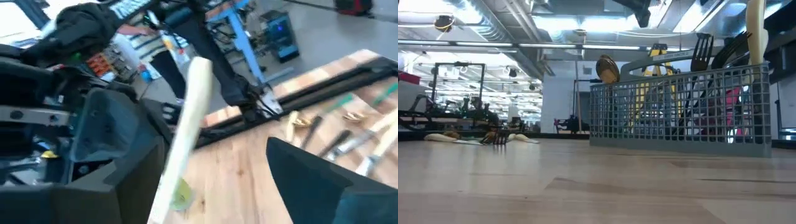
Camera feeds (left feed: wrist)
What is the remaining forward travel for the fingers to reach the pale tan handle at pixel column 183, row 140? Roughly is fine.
Estimated 3 cm.
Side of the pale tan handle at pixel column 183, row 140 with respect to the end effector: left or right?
I'd say left.
